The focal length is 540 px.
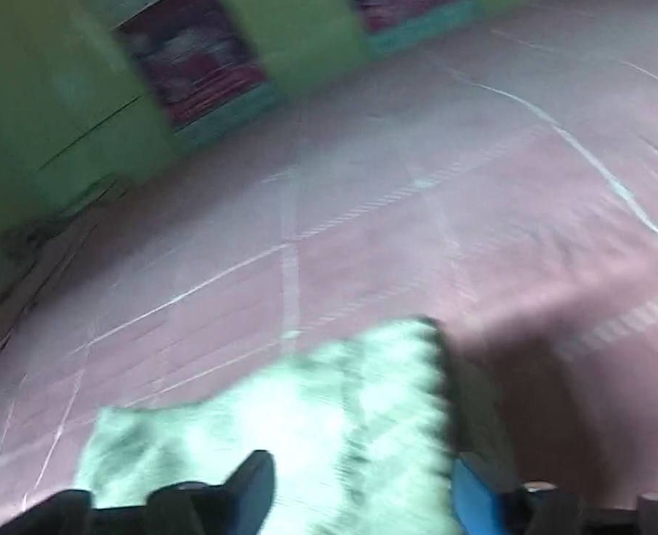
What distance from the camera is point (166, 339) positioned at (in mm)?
555

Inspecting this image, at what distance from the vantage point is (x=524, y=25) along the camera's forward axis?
959mm

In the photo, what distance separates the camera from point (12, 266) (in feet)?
4.219

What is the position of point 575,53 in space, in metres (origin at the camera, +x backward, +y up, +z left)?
(-0.685, 0.321, -0.345)

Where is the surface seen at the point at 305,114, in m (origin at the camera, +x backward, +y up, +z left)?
(-1.150, 0.332, 0.053)

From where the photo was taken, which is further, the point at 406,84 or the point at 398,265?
the point at 406,84

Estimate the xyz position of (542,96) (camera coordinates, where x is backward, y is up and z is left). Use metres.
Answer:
(-0.601, 0.213, -0.252)

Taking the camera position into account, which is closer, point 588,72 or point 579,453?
point 579,453

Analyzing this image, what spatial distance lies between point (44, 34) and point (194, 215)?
1.450m

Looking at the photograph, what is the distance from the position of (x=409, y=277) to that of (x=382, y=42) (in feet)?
5.339

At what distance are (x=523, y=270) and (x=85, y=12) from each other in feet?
6.440

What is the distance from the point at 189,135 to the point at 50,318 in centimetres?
123.0

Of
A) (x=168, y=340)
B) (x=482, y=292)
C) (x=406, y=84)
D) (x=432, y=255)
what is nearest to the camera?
(x=482, y=292)

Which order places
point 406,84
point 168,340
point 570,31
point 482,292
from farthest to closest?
point 406,84
point 570,31
point 168,340
point 482,292

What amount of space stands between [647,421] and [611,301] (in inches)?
3.76

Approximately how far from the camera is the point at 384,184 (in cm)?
59.4

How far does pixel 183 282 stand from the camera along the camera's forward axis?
25.89 inches

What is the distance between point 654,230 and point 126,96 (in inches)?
77.14

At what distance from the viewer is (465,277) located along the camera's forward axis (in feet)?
1.260

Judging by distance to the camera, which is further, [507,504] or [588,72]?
[588,72]

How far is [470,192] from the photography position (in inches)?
19.31

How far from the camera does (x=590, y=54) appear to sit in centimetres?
65.3

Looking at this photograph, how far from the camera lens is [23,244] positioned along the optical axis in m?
1.349
